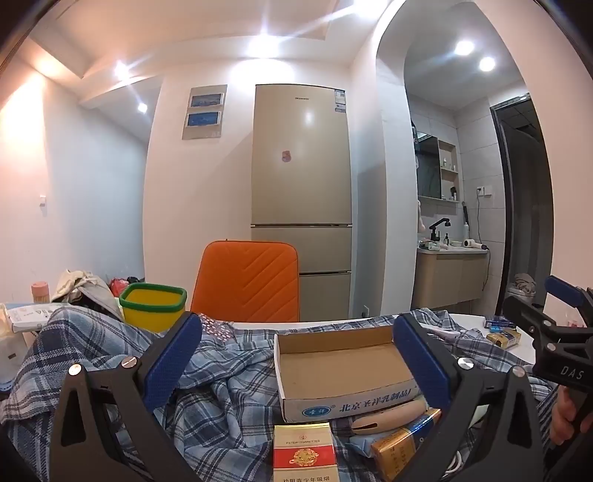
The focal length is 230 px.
Along the viewing direction, how far away is the point at (397, 70)?
A: 303.3 cm
B: 187.9 cm
C: 116.4 cm
D: 489.8 cm
C: 116.4 cm

Who's closer to the camera, the point at (158, 252) or the point at (362, 322)?
A: the point at (362, 322)
B: the point at (158, 252)
A: the point at (362, 322)

In this image, which is closer: the point at (205, 358) or the point at (385, 257)?
A: the point at (205, 358)
B: the point at (385, 257)
A: the point at (205, 358)

Give the 3D distance separating the point at (385, 257) and the point at (205, 358).
A: 226.1 cm
B: 122.0 cm
B: 122.0 cm

distance from camera to the point at (380, 394)?
A: 29.7 cm
B: 41.9 cm
C: 59.1 cm
D: 21.0 cm
D: 21.0 cm

Given 300 cm, is the point at (333, 58) nearer the camera than that?
A: No
B: Yes
B: Yes

